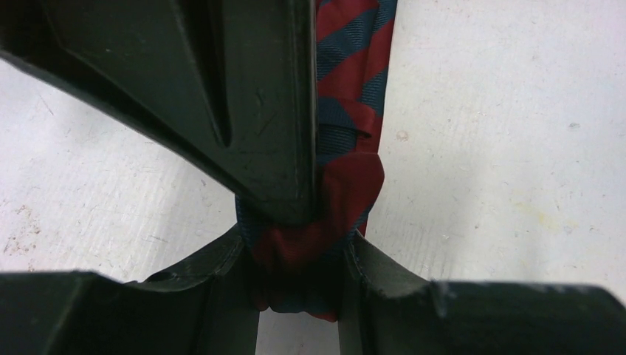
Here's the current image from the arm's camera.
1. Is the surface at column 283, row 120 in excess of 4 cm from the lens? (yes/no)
Yes
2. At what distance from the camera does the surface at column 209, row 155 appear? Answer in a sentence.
The surface at column 209, row 155 is at a depth of 8.0 cm.
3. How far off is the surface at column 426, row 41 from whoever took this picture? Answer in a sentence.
The distance between the camera and the surface at column 426, row 41 comes out to 17.9 cm.
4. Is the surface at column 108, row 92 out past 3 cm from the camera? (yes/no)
Yes
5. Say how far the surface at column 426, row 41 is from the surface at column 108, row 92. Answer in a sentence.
The surface at column 426, row 41 and the surface at column 108, row 92 are 16.7 cm apart.
